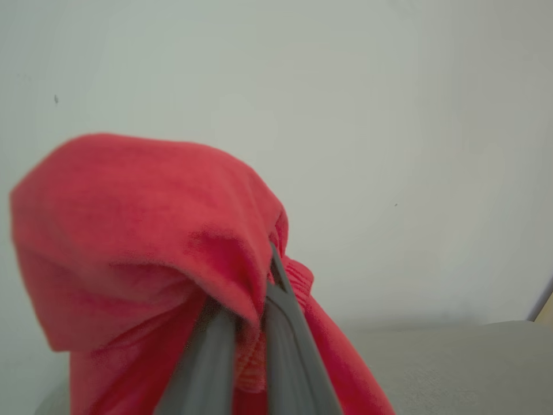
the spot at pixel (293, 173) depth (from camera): 429 mm
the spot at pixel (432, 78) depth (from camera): 443 mm
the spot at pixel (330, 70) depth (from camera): 388 mm
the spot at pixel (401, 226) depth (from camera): 545 mm
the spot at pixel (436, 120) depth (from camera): 475 mm
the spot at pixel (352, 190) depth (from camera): 475 mm
